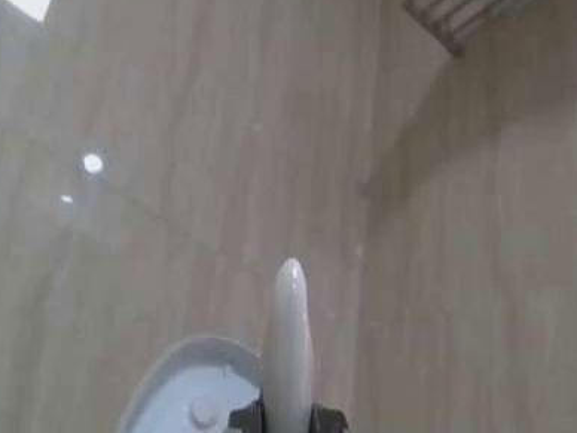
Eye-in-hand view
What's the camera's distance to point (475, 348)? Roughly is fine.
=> 93cm
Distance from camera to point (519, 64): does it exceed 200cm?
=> no
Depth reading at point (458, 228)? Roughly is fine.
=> 105cm
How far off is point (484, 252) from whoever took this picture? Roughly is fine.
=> 98cm
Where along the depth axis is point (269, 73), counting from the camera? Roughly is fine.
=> 118cm
